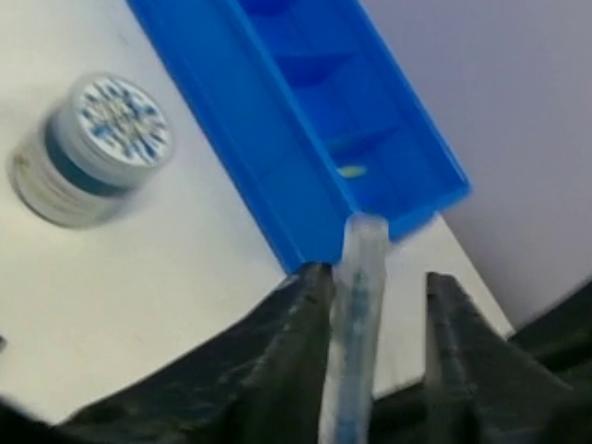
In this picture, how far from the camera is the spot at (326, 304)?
14.6cm.

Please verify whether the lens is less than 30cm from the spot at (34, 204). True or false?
False.

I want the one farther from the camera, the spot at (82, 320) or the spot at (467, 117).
The spot at (467, 117).

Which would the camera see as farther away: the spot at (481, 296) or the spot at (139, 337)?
The spot at (481, 296).

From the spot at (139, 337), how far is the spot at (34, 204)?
9.6cm.

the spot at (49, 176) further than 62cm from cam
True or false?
False.

